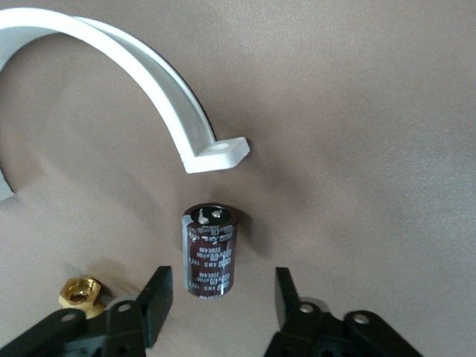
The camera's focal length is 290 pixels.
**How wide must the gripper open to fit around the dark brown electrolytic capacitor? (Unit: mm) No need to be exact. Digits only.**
27

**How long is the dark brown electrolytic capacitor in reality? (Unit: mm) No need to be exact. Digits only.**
52

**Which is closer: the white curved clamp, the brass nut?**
white curved clamp

